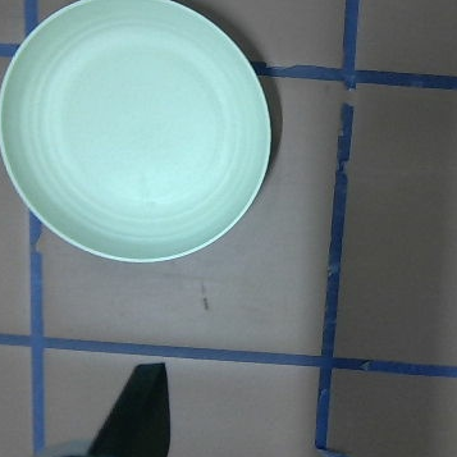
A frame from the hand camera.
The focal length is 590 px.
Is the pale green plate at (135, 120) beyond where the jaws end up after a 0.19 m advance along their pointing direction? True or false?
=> true
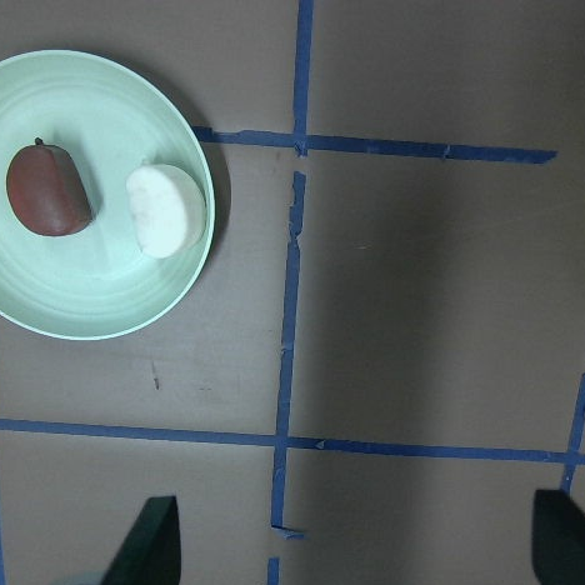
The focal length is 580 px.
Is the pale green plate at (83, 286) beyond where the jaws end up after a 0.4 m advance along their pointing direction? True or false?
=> false
